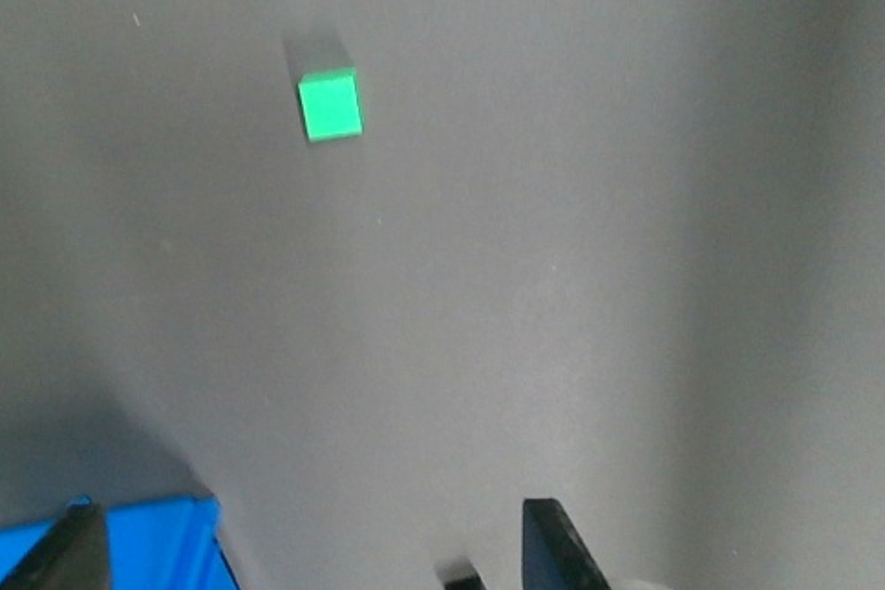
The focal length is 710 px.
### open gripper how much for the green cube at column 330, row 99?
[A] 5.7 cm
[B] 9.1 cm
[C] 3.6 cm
C

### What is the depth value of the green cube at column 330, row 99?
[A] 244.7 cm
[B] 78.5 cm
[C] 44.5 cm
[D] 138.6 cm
C

